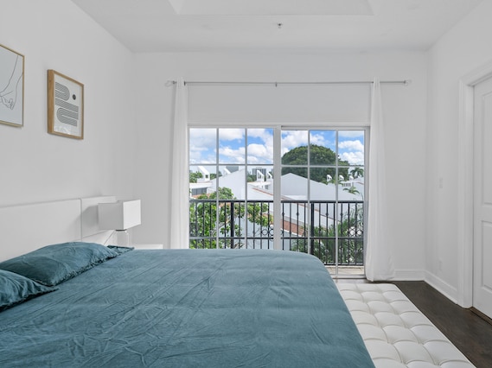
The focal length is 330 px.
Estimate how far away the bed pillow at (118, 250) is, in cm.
257.4
